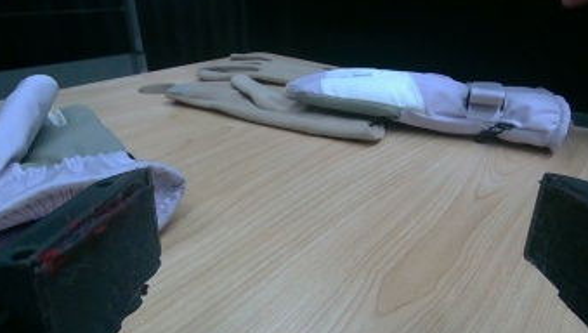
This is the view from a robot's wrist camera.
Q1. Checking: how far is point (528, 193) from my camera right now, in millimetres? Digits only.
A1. 254

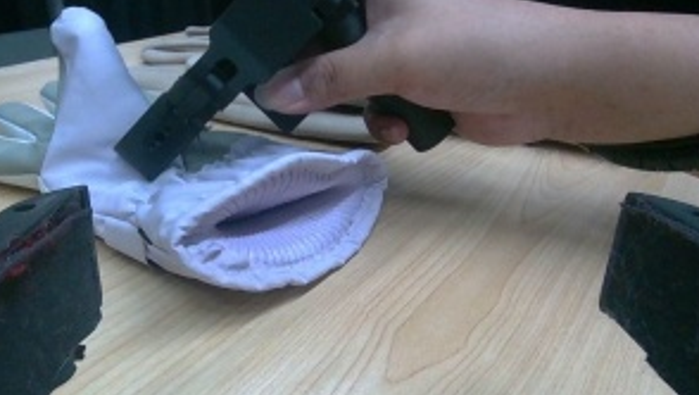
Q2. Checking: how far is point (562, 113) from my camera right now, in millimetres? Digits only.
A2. 217

